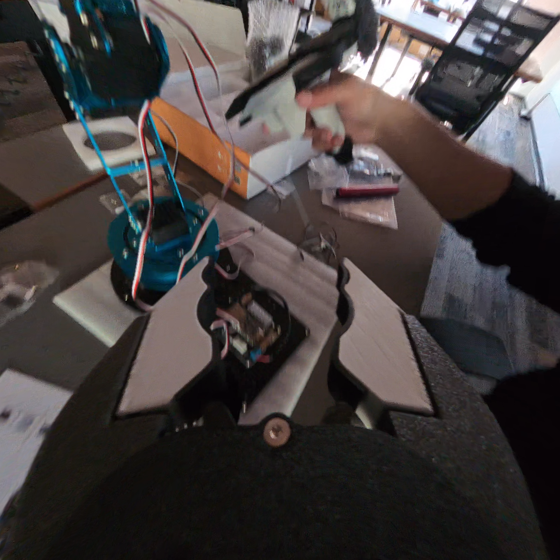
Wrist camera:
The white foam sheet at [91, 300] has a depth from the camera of 30 cm.
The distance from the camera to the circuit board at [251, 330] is 28 cm.
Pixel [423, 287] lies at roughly 43 cm from the camera.
